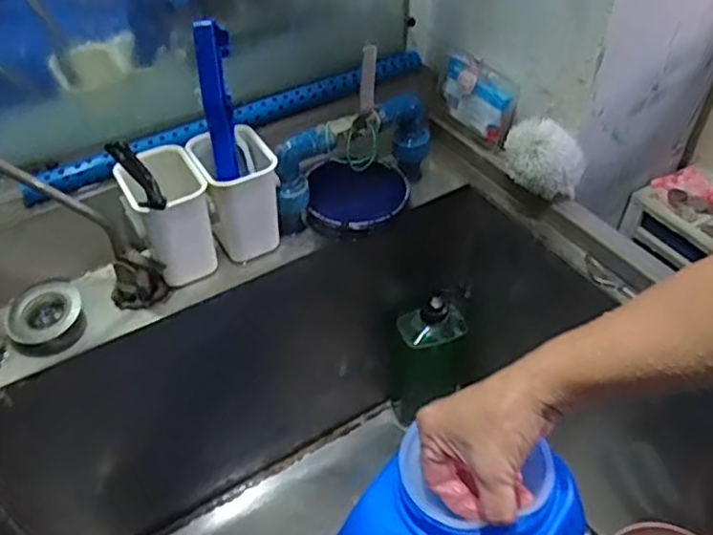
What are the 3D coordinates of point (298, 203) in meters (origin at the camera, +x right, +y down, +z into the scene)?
(-0.061, -0.067, 0.687)

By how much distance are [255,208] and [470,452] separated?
33.4cm

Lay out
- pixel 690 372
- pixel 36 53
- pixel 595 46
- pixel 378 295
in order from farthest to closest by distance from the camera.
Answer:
pixel 378 295 → pixel 36 53 → pixel 595 46 → pixel 690 372

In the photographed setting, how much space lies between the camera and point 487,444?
0.42m

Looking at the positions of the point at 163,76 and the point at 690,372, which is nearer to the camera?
the point at 690,372

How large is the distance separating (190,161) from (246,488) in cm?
50.1

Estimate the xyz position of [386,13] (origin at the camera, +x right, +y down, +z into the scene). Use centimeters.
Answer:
(3.7, -30.8, 78.9)

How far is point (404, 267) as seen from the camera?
859 millimetres

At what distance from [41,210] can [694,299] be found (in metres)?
0.59

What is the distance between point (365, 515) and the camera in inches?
19.73

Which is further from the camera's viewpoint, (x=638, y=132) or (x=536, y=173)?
(x=638, y=132)

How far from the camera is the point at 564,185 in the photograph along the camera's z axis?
685 millimetres

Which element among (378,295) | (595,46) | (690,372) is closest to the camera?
(690,372)

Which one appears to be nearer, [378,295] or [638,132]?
[638,132]

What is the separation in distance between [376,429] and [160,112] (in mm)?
542

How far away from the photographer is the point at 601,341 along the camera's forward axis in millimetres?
405

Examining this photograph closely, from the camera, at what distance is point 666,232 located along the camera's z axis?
2.750 feet

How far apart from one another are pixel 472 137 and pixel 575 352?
43.5 centimetres

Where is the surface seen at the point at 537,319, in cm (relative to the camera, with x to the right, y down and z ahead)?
(21.5, 6.2, 77.2)

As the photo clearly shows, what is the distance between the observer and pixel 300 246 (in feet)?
2.30

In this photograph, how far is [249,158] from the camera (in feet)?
2.20

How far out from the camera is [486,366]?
91.1cm

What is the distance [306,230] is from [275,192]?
7.1 centimetres
